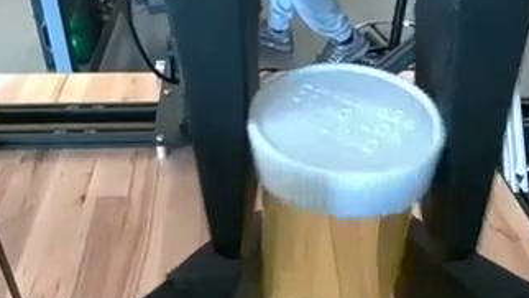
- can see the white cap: Yes.
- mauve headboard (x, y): Mauve headboard not found.
